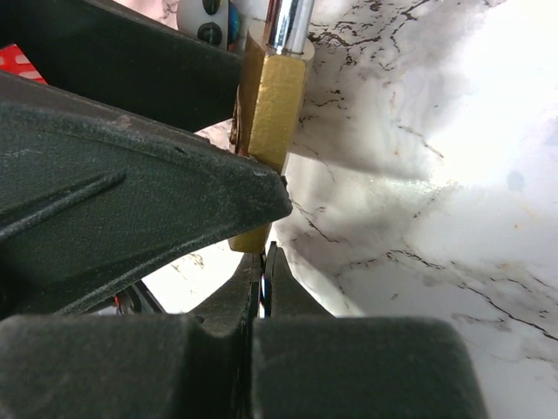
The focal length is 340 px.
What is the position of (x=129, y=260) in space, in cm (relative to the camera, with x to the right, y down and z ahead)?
(-3.6, 1.2, 8.1)

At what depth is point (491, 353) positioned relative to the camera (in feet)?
0.325

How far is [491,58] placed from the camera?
8.0 cm

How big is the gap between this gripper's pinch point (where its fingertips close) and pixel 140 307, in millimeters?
363

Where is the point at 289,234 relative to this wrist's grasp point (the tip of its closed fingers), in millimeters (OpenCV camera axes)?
(10, -9, 9)

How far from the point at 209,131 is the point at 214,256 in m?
0.084

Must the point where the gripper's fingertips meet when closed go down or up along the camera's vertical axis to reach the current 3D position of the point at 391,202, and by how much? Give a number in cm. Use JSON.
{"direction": "up", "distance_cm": 2.2}

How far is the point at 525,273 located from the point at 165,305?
0.330 m

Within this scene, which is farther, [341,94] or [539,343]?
[341,94]

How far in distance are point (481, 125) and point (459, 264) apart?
4.0 centimetres

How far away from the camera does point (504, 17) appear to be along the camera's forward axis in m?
0.076

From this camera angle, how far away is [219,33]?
0.432ft

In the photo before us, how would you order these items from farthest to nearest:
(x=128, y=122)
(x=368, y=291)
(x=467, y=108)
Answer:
(x=368, y=291) → (x=467, y=108) → (x=128, y=122)

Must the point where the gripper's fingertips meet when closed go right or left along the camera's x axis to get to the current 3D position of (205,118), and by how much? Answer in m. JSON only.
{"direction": "left", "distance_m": 0.024}

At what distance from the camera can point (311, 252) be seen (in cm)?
14.9

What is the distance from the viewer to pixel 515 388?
0.096m

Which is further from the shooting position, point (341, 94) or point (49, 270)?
point (341, 94)

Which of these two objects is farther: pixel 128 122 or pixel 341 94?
pixel 341 94

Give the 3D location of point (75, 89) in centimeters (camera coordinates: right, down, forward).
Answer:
(-7.5, -4.5, 12.4)

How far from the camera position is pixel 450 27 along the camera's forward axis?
8.5 cm

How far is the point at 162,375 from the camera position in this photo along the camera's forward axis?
1.26 inches

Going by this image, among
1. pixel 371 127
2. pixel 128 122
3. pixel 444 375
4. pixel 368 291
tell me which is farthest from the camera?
pixel 368 291

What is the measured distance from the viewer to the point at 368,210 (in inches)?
4.70

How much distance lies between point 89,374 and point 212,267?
20.6 centimetres

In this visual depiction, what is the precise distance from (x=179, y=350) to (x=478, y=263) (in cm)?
8.9

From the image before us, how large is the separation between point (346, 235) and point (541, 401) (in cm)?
7.3

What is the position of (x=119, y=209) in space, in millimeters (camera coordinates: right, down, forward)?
(-35, 0, 74)
